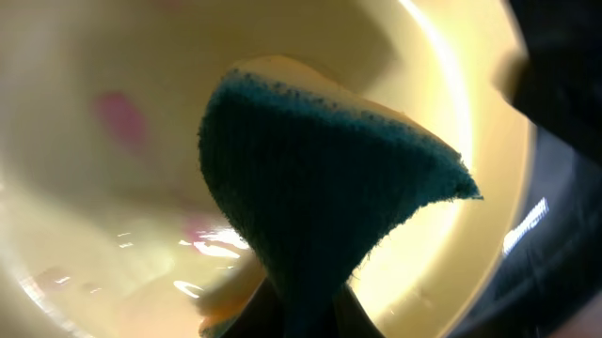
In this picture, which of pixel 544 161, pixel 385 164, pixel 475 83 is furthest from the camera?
pixel 544 161

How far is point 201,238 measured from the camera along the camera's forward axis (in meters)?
0.108

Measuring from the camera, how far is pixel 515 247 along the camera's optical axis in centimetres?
15.9

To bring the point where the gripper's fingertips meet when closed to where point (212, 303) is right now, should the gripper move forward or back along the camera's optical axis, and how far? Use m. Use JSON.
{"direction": "forward", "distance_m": 0.022}

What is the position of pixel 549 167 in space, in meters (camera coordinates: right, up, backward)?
(0.117, 0.001, -0.144)

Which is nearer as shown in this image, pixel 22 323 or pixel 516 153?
pixel 22 323

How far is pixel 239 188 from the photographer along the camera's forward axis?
76 millimetres

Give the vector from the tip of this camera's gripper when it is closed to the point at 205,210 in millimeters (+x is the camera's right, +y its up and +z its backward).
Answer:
(-33, 20, -10)

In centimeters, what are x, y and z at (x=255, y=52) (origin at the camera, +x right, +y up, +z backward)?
(-1.4, 3.6, -9.2)

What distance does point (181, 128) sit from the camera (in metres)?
0.093

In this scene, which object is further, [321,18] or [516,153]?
[516,153]

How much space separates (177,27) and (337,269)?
7.6 cm

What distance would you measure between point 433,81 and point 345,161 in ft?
0.212

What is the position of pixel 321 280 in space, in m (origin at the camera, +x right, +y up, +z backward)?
(0.004, -0.026, -0.071)

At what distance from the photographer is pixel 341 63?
0.100 m

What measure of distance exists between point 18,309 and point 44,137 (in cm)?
6.0

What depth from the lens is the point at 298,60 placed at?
0.317ft

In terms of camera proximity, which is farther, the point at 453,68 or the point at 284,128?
the point at 453,68

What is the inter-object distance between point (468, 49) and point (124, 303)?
0.508 feet

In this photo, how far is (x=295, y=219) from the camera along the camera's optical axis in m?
0.070

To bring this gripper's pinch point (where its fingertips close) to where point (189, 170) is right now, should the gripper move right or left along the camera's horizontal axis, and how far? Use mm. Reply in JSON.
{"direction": "left", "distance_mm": 36}

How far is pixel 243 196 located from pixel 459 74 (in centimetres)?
9.4

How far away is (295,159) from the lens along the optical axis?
70mm

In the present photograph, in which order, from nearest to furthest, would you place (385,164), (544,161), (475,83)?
(385,164) → (475,83) → (544,161)

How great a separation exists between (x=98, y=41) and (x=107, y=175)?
0.125 feet

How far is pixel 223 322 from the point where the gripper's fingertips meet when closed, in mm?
45

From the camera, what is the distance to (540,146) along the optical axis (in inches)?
5.43
